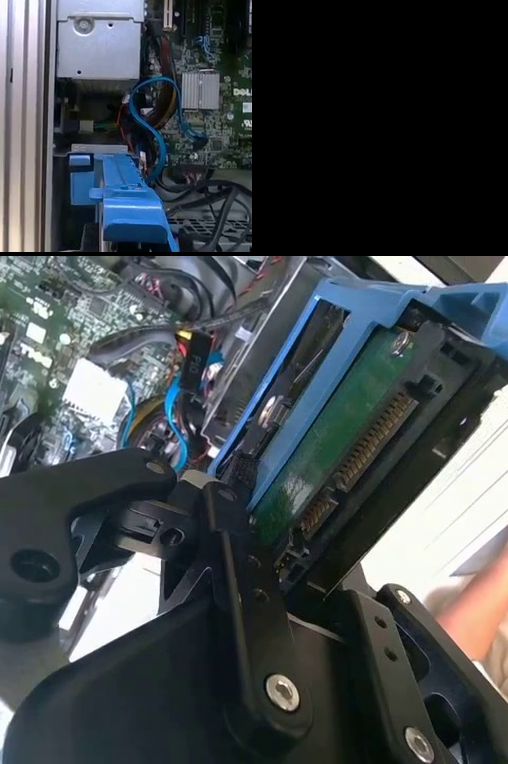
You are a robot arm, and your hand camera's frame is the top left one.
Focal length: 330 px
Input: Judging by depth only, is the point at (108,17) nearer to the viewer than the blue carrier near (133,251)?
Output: nope
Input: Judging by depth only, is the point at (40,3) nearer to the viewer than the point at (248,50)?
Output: nope
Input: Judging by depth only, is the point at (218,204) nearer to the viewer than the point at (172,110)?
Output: nope
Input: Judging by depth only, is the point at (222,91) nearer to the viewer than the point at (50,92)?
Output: nope
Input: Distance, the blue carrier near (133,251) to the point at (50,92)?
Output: 0.164 meters
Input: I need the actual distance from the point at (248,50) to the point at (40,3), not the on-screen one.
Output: 0.254 meters
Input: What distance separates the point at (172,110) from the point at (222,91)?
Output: 0.097 meters
